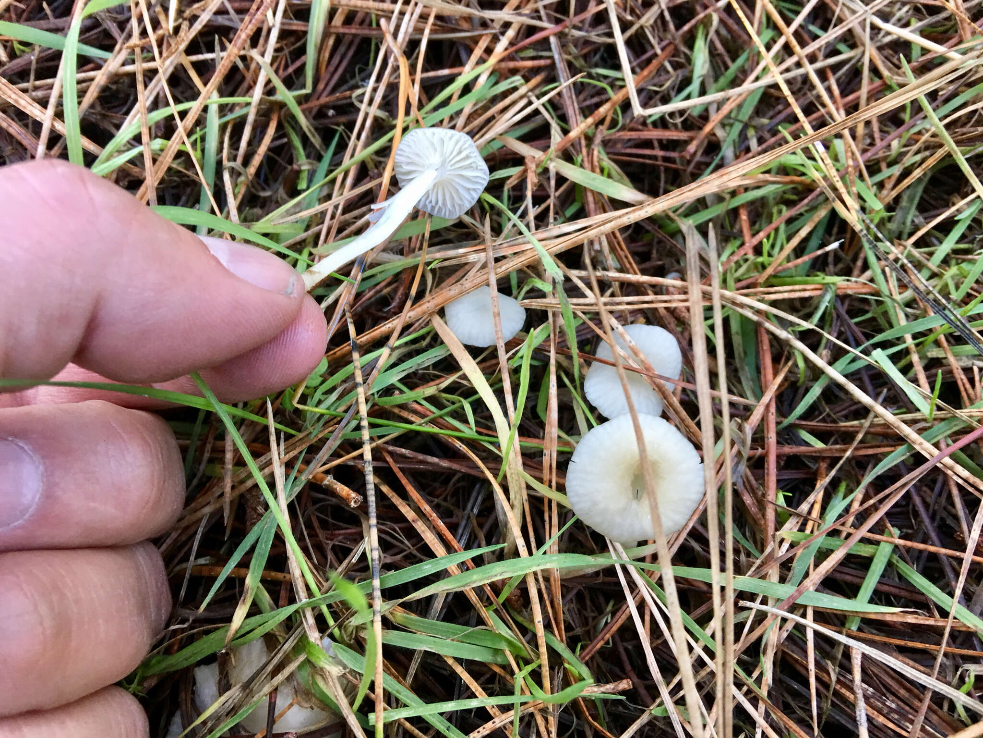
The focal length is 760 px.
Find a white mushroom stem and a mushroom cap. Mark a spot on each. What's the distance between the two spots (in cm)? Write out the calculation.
White mushroom stem: pixel (376, 230), depth ~ 9.9 cm
Mushroom cap: pixel (624, 479), depth ~ 9.3 cm
Offset across the image ~ 4.5 cm
Depth offset = 9.9 - 9.3 = 0.6 cm
Total distance = sqrt(offset across the image**2 + depth offset**2) = sqrt(4.5**2 + 0.6**2) = 4.5 cm
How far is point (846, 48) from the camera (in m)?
0.121
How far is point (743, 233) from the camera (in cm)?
11.6
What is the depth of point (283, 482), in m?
0.095
